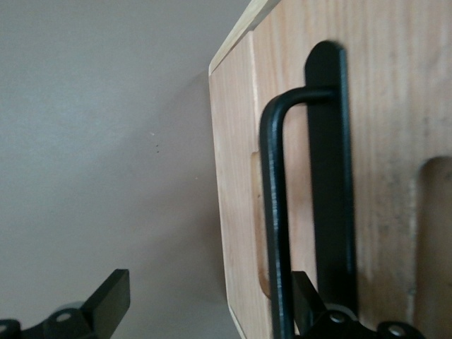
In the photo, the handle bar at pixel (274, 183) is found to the right of the gripper.
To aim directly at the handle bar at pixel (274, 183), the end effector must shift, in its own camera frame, up.
